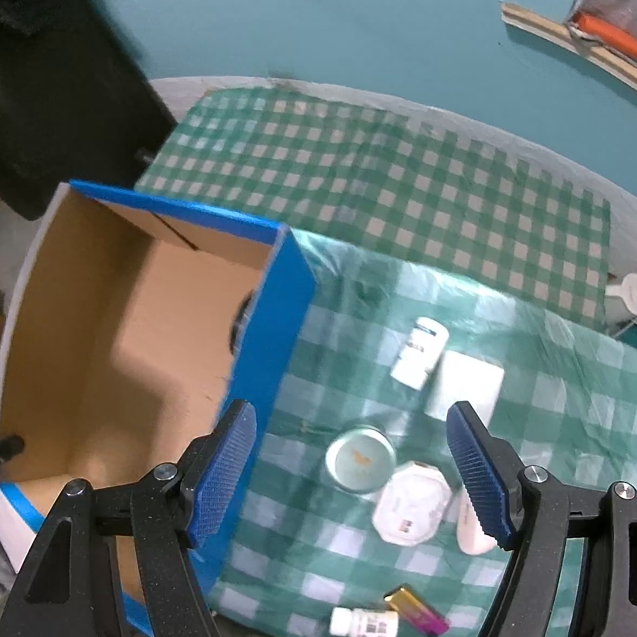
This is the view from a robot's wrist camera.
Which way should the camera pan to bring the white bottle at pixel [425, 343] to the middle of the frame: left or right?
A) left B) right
B) right
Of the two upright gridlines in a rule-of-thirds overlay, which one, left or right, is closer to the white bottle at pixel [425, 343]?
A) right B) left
A) right
